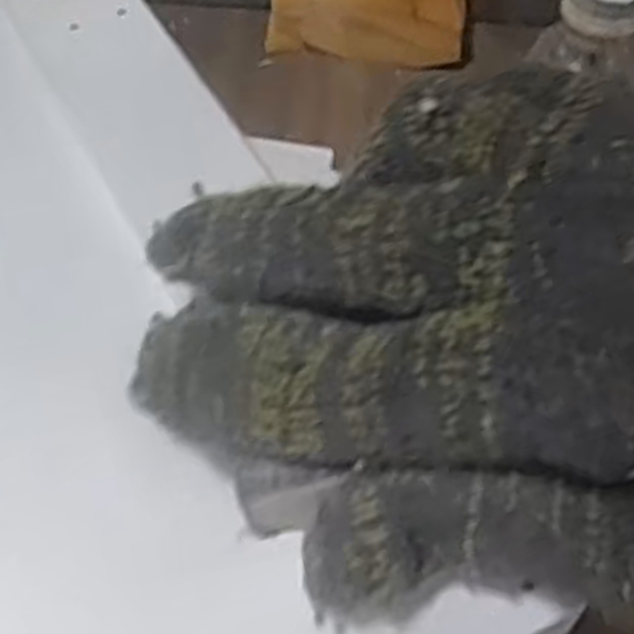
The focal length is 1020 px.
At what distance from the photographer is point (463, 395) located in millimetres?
159

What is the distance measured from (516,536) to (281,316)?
54 mm

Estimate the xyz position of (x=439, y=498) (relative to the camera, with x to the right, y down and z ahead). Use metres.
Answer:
(0.020, 0.030, 0.174)

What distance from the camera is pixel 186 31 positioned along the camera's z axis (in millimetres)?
658

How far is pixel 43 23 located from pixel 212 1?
1.286 feet

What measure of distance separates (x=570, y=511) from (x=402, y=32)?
479 millimetres

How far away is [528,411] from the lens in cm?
15.6

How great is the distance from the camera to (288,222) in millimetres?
186

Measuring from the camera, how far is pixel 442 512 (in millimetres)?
174

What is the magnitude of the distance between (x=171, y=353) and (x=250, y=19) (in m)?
0.513

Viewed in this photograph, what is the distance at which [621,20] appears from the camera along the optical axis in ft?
1.400

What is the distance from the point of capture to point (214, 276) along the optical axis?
19.6cm

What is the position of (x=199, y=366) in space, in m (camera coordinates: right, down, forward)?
(-0.022, 0.009, 0.187)

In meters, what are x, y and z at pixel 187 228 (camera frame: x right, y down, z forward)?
(-0.026, -0.018, 0.203)

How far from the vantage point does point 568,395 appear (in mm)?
152

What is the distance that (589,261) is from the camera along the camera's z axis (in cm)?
15.5

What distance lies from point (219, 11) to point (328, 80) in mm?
94
